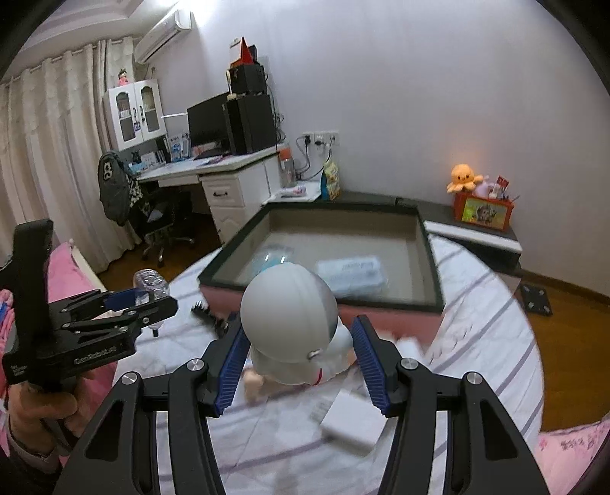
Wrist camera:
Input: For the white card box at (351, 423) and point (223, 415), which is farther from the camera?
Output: point (223, 415)
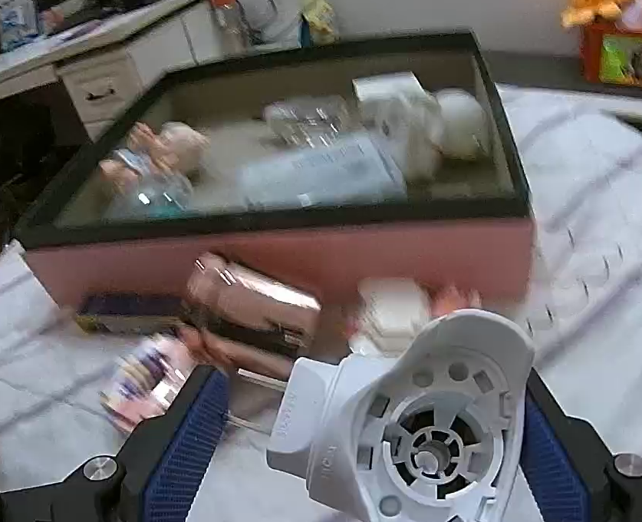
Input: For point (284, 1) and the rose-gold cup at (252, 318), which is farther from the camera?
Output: point (284, 1)
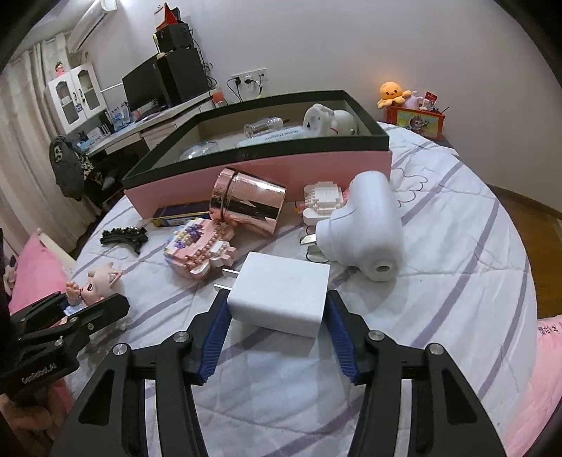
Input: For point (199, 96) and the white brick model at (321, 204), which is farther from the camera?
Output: point (199, 96)
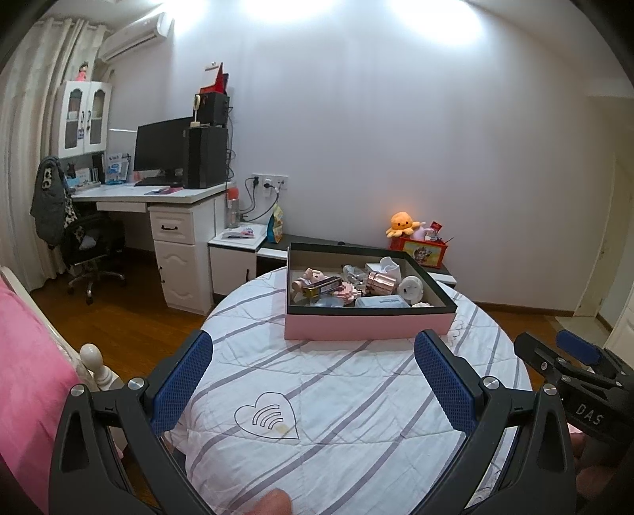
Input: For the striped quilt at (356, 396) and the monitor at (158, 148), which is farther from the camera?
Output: the monitor
